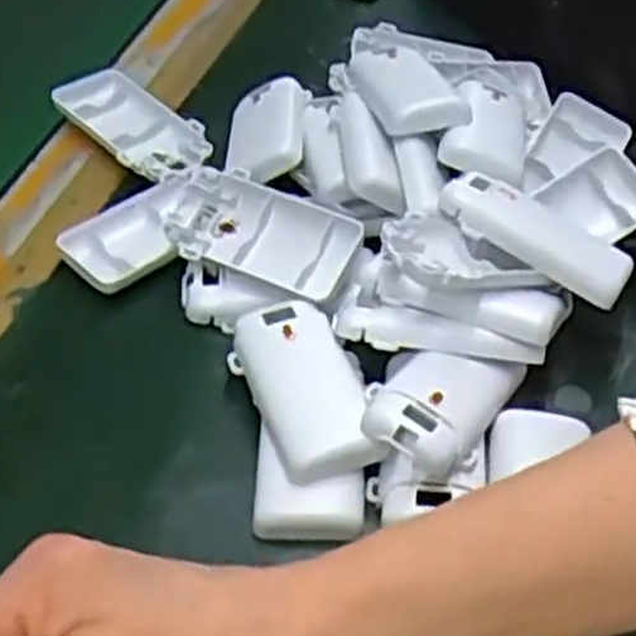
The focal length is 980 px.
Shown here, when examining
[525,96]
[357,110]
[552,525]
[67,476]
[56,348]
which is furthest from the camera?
[525,96]

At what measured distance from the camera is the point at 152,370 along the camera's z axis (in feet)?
1.493

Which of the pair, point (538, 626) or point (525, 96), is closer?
point (538, 626)

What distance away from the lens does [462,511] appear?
27.4 centimetres

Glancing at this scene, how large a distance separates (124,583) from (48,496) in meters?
0.166

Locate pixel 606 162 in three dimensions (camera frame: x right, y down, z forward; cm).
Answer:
(14.7, -8.0, 49.0)

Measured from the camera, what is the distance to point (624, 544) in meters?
0.272

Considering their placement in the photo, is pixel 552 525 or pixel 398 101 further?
pixel 398 101

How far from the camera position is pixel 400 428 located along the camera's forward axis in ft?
1.271

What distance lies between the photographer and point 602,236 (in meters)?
0.464

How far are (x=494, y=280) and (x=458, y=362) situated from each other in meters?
0.040

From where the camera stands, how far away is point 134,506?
398mm

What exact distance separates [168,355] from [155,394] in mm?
26

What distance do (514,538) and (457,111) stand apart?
0.897 feet

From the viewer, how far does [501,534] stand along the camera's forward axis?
0.873ft

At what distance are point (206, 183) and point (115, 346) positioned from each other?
9.3 centimetres

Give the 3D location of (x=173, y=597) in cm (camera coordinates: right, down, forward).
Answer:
(-3.4, 6.7, 24.1)

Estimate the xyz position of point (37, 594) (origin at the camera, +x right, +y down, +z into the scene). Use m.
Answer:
(-0.069, 0.068, 0.250)

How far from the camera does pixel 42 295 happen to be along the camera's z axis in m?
0.484

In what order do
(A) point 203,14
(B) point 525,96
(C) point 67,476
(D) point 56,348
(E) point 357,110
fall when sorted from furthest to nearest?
(A) point 203,14
(B) point 525,96
(E) point 357,110
(D) point 56,348
(C) point 67,476

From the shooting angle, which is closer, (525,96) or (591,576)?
(591,576)

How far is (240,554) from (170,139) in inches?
10.40

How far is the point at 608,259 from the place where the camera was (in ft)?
1.460
